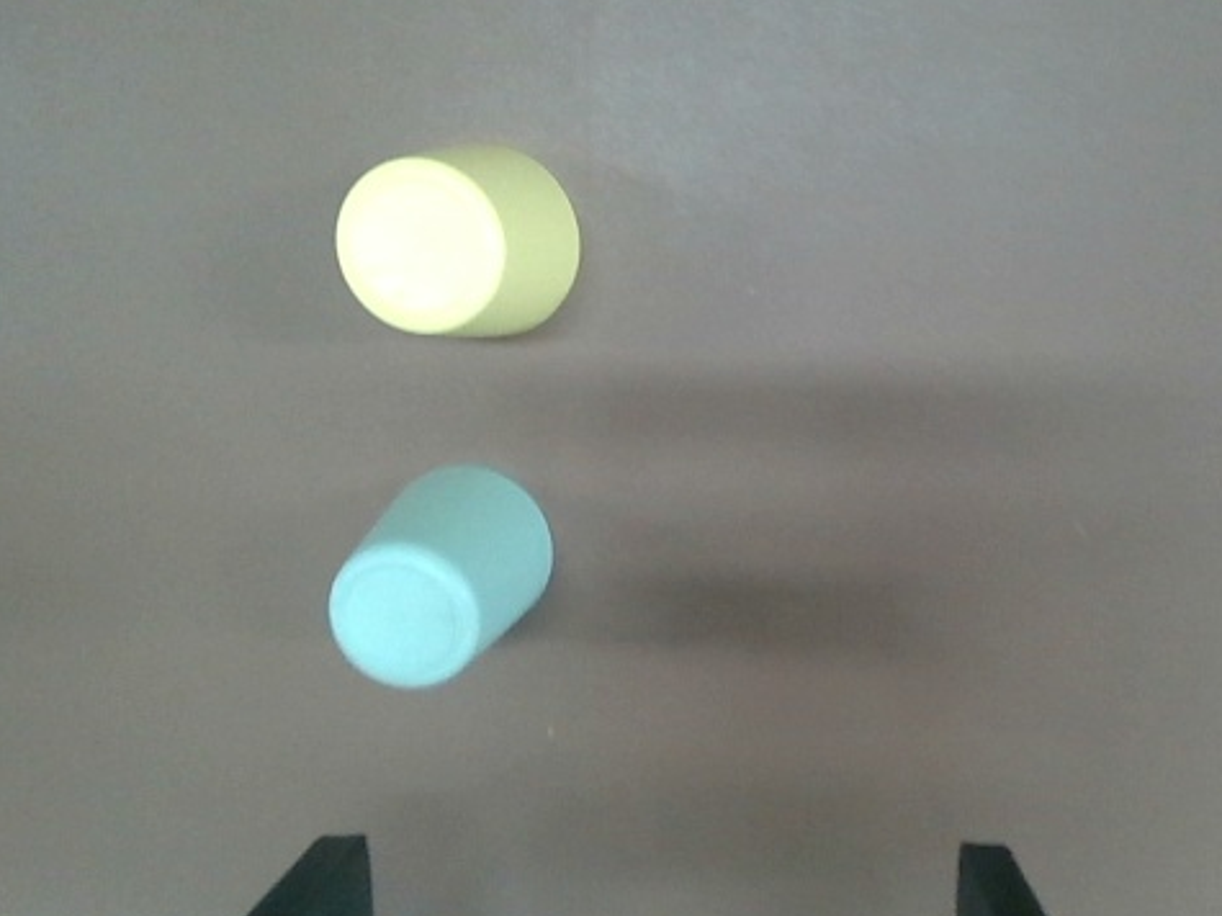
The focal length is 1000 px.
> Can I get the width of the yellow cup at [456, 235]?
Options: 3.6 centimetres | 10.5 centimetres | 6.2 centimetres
6.2 centimetres
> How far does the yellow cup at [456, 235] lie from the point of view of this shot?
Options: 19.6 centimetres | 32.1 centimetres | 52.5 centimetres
32.1 centimetres
